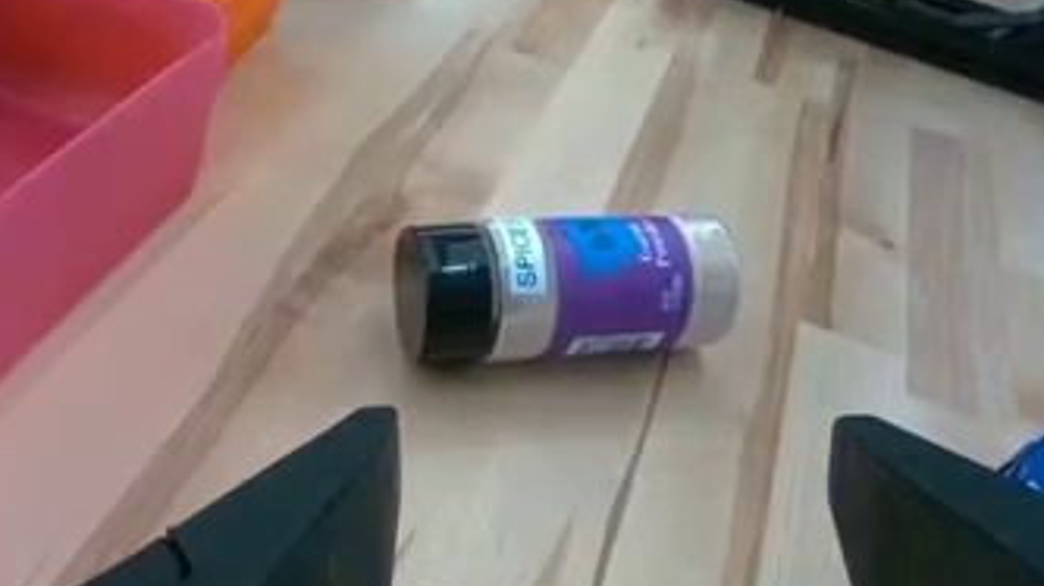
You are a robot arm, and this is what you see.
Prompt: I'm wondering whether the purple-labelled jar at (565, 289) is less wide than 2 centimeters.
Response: no

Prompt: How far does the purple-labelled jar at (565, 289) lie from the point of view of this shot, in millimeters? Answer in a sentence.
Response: Measured from the camera, the purple-labelled jar at (565, 289) is 321 millimeters away.

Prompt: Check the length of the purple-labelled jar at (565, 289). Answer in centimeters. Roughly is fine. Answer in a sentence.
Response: Measured end to end, the purple-labelled jar at (565, 289) is approximately 11 centimeters.

